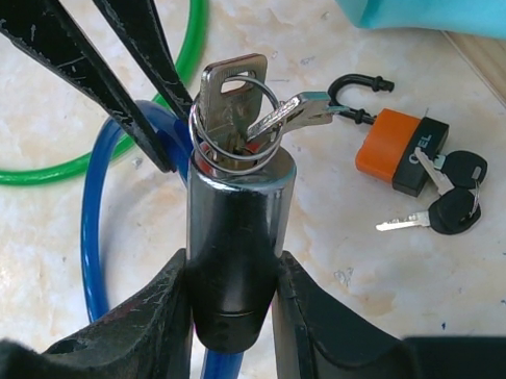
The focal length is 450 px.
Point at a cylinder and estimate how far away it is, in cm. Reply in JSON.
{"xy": [238, 204], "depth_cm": 10.0}
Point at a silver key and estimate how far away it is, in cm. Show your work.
Location: (444, 184)
Opposite edges: (419, 147), (447, 191)
Apparent span = sqrt((447 - 419)^2 + (191 - 147)^2) = 52 px
Physical span: about 3.0 cm
Distance = focal length * physical span / apparent span = 450 * 3.0 / 52 = 26.0 cm
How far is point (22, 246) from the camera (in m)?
0.347
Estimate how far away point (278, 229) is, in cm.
10.9
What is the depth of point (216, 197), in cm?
10.0
